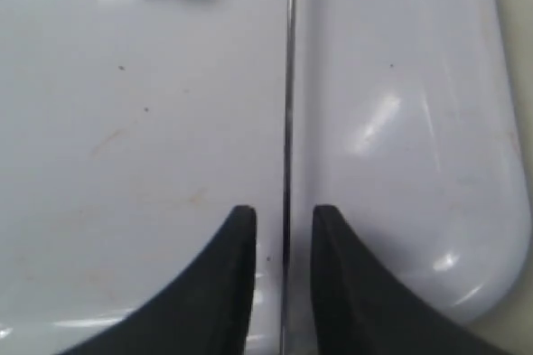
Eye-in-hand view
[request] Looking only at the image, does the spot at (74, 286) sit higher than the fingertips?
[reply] no
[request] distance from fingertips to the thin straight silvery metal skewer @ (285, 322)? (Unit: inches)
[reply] 1.1 in
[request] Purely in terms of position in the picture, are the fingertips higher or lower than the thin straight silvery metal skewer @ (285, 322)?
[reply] higher
